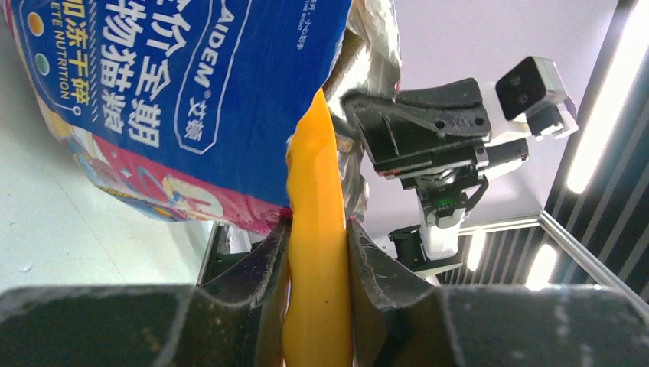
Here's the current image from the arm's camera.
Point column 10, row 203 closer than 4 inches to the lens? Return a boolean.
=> False
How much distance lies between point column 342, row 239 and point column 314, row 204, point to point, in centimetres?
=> 1.8 centimetres.
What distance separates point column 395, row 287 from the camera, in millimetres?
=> 73 millimetres.
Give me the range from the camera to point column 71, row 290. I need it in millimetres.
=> 34 millimetres.
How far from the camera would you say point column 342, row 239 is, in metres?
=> 0.121 metres.
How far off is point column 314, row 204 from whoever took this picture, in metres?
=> 0.128 metres.
